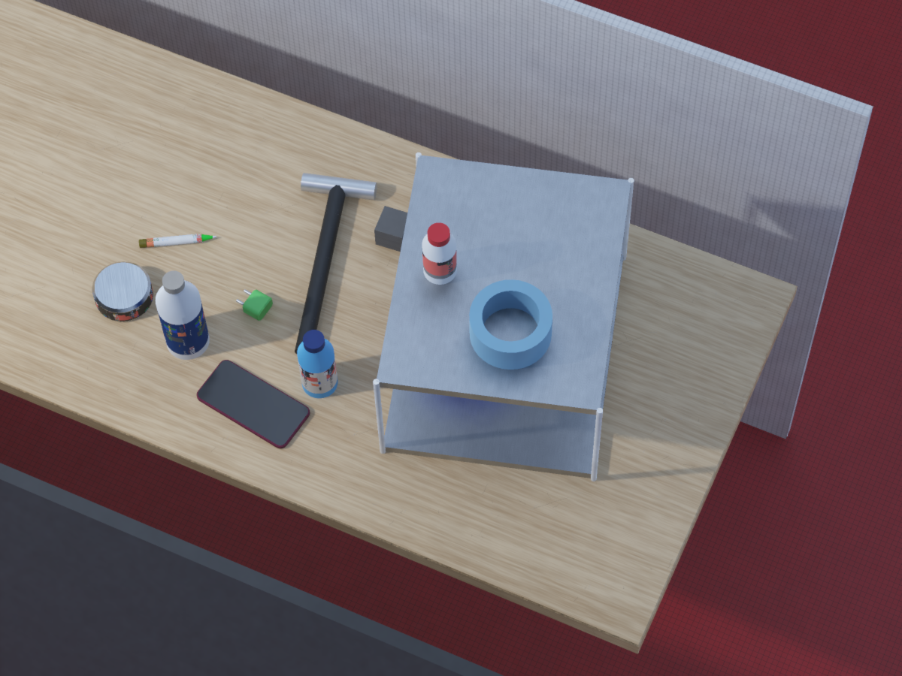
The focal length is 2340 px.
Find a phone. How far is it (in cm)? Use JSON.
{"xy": [253, 403], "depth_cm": 331.7}
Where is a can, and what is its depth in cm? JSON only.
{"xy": [122, 291], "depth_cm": 337.5}
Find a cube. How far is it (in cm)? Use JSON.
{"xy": [390, 228], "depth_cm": 340.7}
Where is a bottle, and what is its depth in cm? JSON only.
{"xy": [182, 317], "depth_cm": 325.1}
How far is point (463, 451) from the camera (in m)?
3.269
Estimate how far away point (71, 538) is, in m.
3.064
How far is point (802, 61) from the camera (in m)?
4.687
